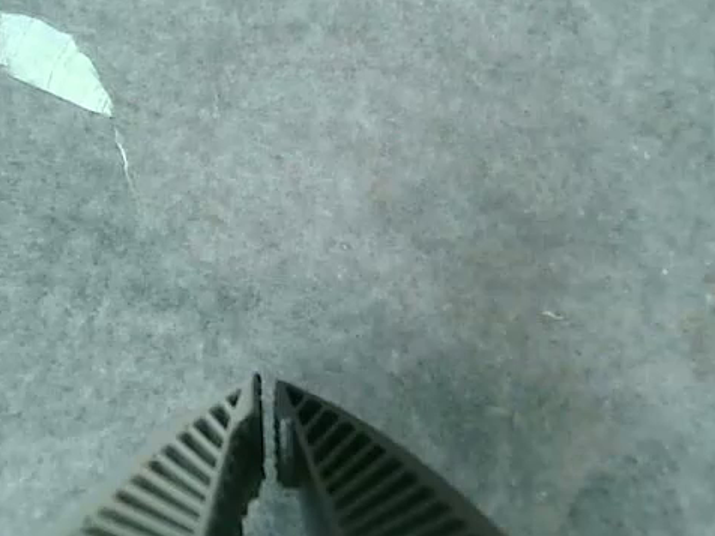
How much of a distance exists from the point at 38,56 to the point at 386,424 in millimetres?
122

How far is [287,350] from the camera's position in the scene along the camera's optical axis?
15.7 centimetres

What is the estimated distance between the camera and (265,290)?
0.159m

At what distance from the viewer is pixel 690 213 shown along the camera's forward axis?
0.185 metres

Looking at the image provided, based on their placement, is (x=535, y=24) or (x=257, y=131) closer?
(x=257, y=131)

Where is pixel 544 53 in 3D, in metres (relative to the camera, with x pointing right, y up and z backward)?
(0.051, 0.058, -0.190)

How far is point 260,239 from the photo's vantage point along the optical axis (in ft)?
0.532

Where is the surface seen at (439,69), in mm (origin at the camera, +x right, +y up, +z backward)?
(21, 52, -183)

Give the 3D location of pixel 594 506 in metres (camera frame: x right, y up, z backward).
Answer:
(0.055, -0.056, -0.161)

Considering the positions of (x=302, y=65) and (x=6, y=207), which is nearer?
(x=6, y=207)

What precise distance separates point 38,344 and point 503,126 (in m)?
0.127

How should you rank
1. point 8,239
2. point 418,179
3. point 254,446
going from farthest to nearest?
point 418,179 → point 8,239 → point 254,446

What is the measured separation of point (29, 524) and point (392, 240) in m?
0.103

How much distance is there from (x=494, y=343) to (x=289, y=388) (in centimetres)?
6.1

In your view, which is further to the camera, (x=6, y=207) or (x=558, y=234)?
(x=558, y=234)

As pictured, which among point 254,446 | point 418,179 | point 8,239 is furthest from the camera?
point 418,179

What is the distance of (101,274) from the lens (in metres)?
0.153

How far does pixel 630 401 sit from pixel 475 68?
0.308 feet

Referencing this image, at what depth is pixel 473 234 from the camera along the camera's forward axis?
17.3 cm

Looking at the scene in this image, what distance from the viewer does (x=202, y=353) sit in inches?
6.02

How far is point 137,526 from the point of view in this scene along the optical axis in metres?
0.087

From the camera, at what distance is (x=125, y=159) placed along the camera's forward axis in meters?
0.161

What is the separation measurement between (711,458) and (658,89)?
98 millimetres
